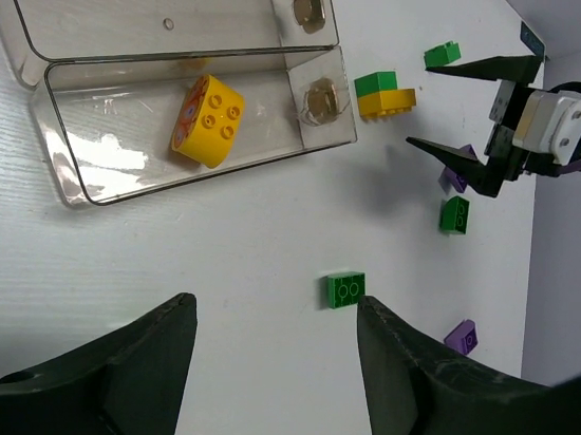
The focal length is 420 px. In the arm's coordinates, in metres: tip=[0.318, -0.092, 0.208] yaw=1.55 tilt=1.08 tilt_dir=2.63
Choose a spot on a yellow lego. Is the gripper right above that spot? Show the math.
Yellow lego: at (209, 116)
Going straight down, the gripper lands at: (105, 280)
Gap right in the picture ≈ 0.056 m
Gap up in the picture ≈ 0.117 m
Picture right, in the arm's axes = (cos(yaw), sin(yaw)) = (cos(1.55), sin(1.55)) = (0.021, 1.000)
Picture up, in the arm's axes = (-sin(yaw), cos(yaw)) = (-1.000, 0.021)
Move = gap right × picture right + gap up × picture up = 0.056 × (0.021, 1.000) + 0.117 × (-1.000, 0.021) = (-0.116, 0.058) m
Goal = tip + move = (0.318, -0.092) + (-0.116, 0.058) = (0.202, -0.034) m
Distance to move = √((-0.116)² + 0.058²) = 0.130 m
Lined up (within 0.02 m)? 0.130 ≥ 0.02, so no
